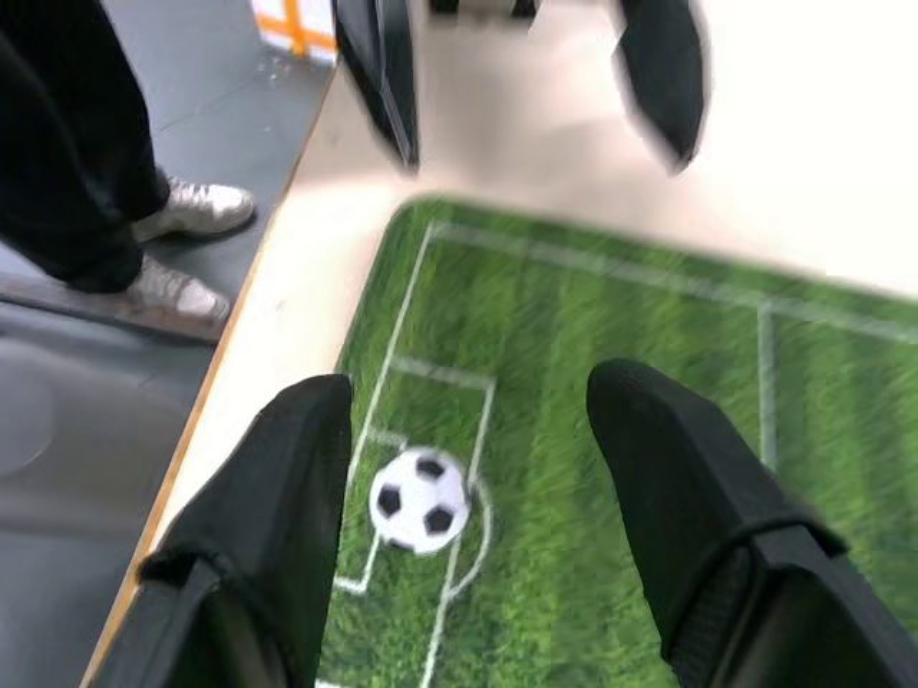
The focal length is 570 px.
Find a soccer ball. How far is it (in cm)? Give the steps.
Pixel: (418, 499)
Edge pixels: (419, 446), (419, 553)
Size in the image = 553 − 446 = 107 px
Real size ≈ 2.6 cm
Depth = focal length × real size ÷ size in the image = 570 × 2.6 ÷ 107 = 13.9 cm
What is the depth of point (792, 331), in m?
0.16
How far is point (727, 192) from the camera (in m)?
0.19
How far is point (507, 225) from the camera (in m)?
0.17
